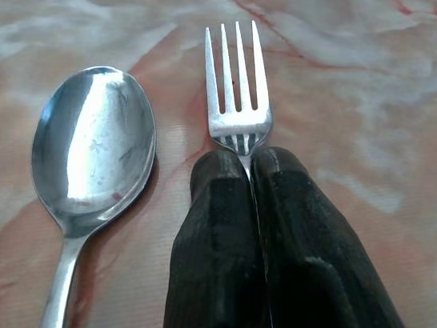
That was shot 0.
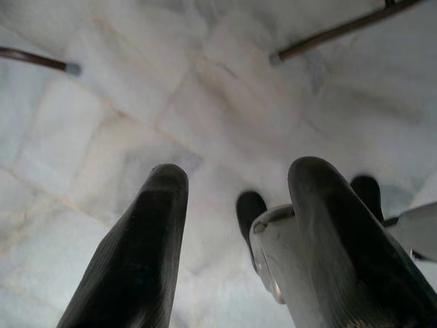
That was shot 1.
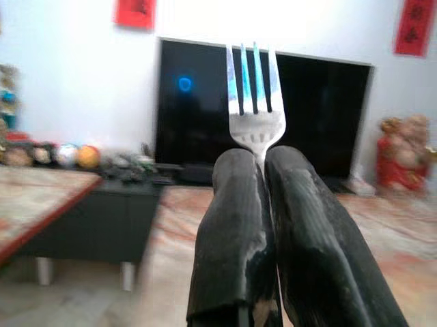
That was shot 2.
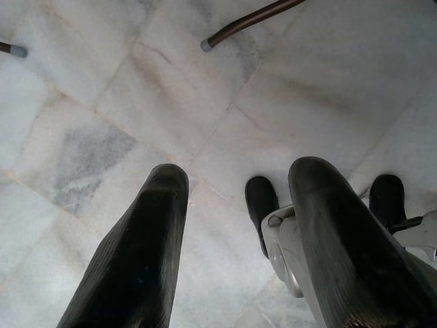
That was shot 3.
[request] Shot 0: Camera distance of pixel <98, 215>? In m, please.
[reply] Roughly 0.095 meters.
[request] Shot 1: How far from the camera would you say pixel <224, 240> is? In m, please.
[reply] It's 0.638 meters away.
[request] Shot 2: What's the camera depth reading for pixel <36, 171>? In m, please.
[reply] Somewhere near 0.852 meters.
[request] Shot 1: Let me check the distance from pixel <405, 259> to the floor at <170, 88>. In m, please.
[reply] About 0.644 meters, straight-line.
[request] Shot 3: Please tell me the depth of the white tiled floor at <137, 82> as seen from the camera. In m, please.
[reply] Estimated at 0.678 meters.
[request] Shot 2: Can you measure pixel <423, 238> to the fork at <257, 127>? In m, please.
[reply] It comes to 0.674 meters.
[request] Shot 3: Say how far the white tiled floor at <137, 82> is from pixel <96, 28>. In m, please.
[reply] About 0.174 meters, straight-line.
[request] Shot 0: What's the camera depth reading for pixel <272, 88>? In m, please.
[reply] The depth is 0.151 meters.
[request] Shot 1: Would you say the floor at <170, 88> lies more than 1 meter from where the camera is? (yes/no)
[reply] no
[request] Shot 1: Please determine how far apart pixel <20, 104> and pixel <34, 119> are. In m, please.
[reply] Just about 0.050 meters.
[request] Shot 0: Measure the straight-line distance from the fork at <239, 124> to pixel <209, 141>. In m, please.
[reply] Around 0.015 meters.
